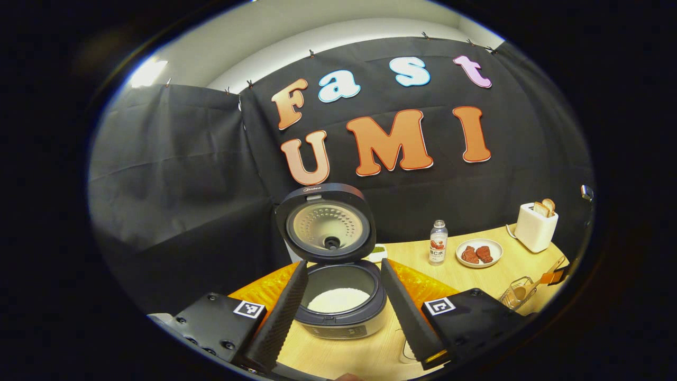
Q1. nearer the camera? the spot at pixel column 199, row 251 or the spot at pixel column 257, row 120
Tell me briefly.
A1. It looks like the spot at pixel column 199, row 251 is nearer.

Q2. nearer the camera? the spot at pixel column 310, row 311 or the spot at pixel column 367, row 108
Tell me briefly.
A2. It looks like the spot at pixel column 310, row 311 is nearer.

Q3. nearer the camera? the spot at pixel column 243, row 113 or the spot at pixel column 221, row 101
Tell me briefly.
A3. It looks like the spot at pixel column 221, row 101 is nearer.

